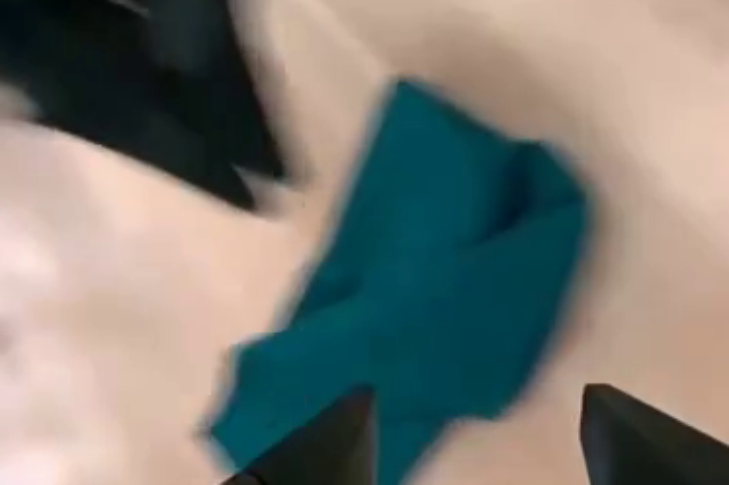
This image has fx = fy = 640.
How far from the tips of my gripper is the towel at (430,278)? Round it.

0.19 m

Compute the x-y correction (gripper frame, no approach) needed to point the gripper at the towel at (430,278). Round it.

0.01 m to the left and 0.04 m down

